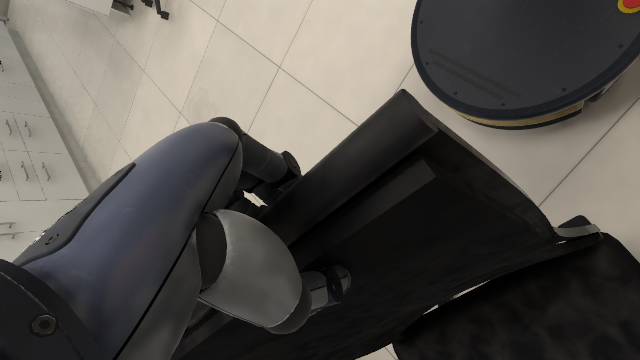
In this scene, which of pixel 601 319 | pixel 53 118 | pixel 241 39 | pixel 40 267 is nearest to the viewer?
pixel 40 267

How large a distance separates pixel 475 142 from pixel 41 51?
4748 mm

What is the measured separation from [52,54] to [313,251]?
15.253 ft

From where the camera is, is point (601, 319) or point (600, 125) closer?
point (601, 319)

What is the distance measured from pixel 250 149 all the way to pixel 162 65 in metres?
2.453

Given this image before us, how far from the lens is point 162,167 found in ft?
0.324

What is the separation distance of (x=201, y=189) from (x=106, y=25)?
11.294ft

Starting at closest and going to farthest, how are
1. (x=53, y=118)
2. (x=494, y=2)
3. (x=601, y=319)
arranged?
(x=601, y=319)
(x=494, y=2)
(x=53, y=118)

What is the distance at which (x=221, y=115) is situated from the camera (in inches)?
73.40

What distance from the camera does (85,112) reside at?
9.889 ft

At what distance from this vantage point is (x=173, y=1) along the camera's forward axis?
7.143 ft

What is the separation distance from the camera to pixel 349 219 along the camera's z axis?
0.507 feet

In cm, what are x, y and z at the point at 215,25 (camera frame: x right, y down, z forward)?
(-59.5, -88.0, 191.1)

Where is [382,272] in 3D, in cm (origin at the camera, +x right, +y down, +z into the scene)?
(4.1, 6.0, 21.8)

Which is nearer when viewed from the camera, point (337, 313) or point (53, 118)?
point (337, 313)

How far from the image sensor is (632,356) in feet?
1.628

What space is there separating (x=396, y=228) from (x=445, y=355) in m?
0.621

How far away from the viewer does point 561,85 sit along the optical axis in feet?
2.438

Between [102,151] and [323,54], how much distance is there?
2.278 meters

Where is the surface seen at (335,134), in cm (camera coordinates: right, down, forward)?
(6.5, -19.1, 141.1)

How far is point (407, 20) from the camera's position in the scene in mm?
1232

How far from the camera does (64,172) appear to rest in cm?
261.1

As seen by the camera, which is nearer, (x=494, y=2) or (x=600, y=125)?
(x=494, y=2)
